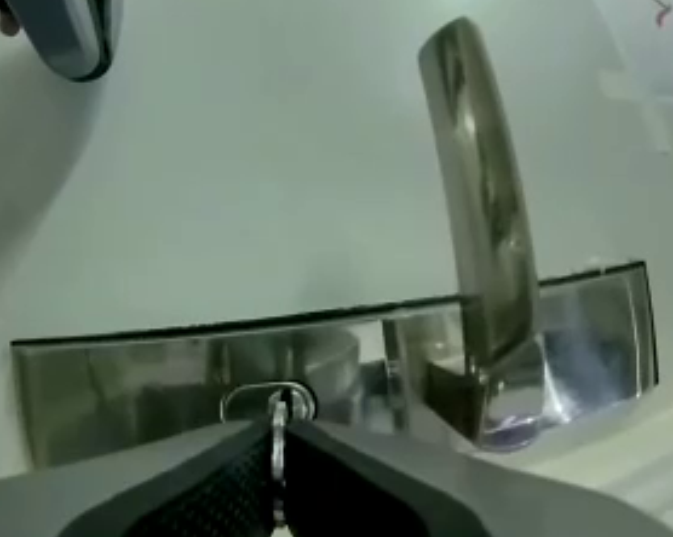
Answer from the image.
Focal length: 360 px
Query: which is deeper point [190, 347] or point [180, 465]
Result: point [190, 347]
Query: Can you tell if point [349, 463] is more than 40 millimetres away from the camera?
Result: yes
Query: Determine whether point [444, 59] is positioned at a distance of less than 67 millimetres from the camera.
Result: no
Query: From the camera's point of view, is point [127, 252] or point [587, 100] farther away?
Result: point [587, 100]
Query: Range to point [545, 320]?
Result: 167 millimetres
